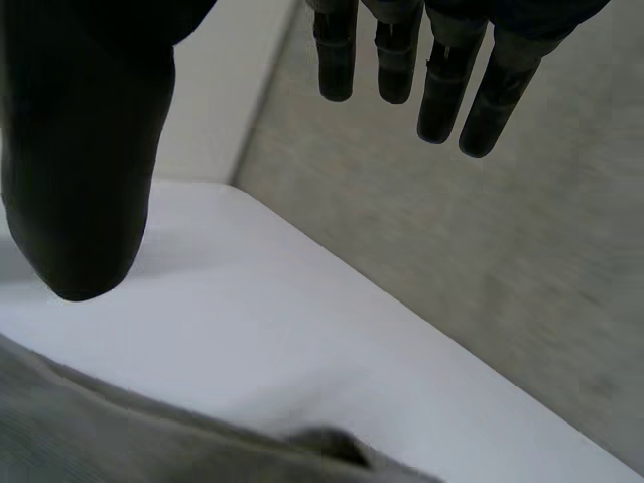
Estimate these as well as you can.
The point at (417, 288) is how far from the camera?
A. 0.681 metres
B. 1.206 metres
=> A
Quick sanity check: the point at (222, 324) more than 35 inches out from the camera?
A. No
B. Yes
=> A
